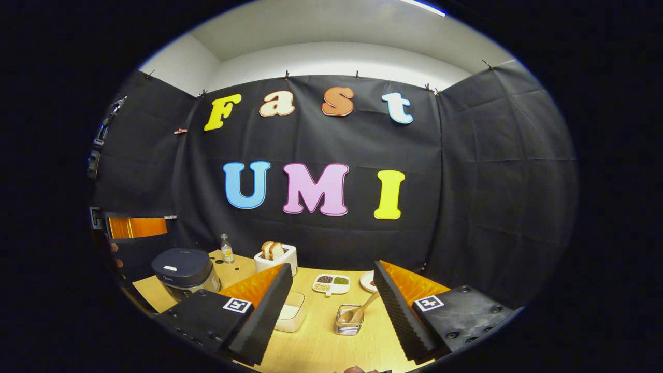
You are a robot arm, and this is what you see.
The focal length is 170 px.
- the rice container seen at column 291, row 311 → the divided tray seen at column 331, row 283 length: 259mm
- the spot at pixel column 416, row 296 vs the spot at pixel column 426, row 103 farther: the spot at pixel column 426, row 103
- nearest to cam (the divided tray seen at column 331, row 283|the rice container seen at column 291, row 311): the rice container
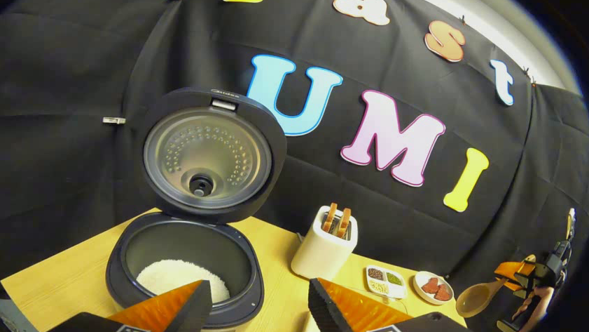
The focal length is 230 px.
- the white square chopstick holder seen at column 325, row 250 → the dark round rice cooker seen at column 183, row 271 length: 321mm
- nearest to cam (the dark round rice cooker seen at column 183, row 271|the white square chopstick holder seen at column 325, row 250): the dark round rice cooker
